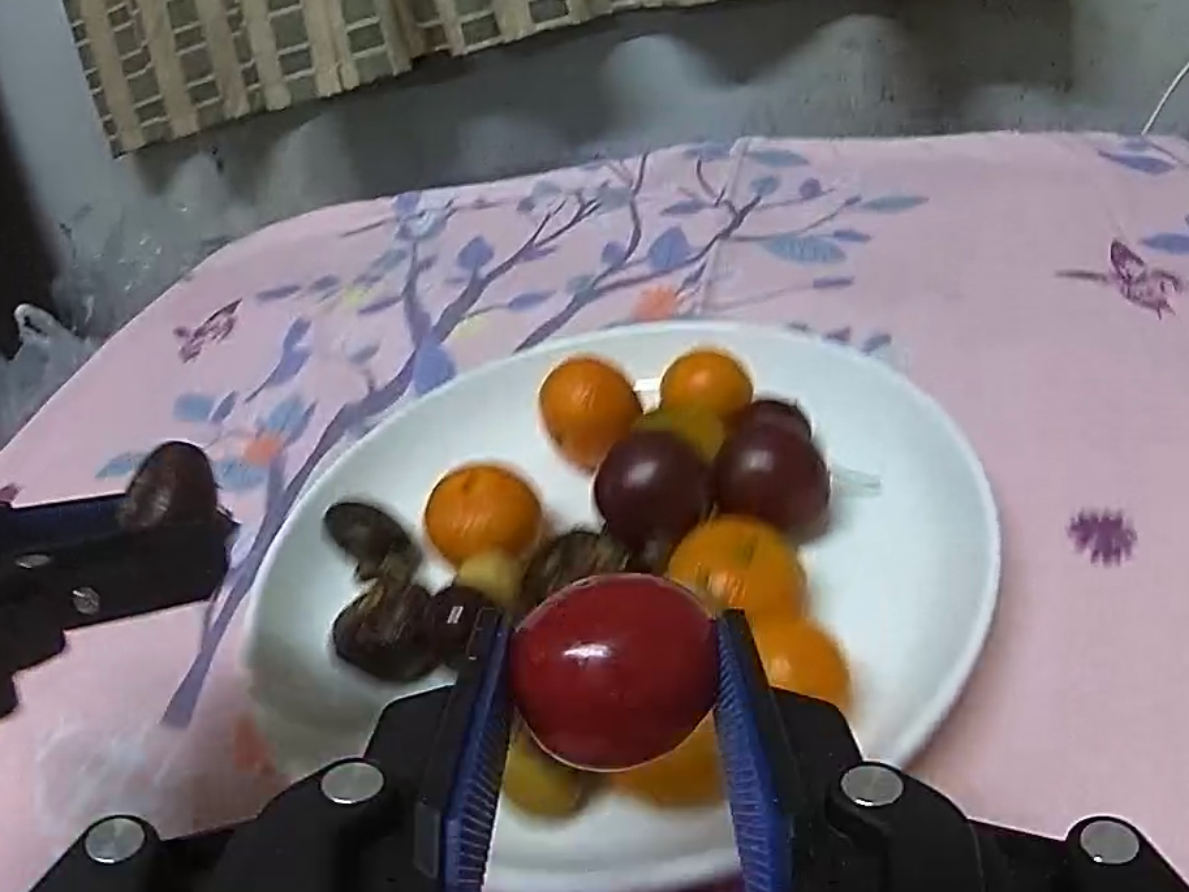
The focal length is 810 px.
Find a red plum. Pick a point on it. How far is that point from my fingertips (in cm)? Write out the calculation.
Where the fingertips would meet: pixel (621, 653), depth ≈ 12.9 cm
Red plum: pixel (612, 671), depth ≈ 10.9 cm
Forward = object depth - fingertip depth = 10.9 - 12.9 = -2.0 cm
Right of the fingertips ≈ -0.1 cm
Down from the fingertips ≈ -0.3 cm
Total distance = √(forward² + right² + down²) = √((-2.0)² + (-0.1)² + (-0.3)²) = 2.0 cm
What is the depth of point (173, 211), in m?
1.241
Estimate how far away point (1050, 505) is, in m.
0.259
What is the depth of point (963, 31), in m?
0.832
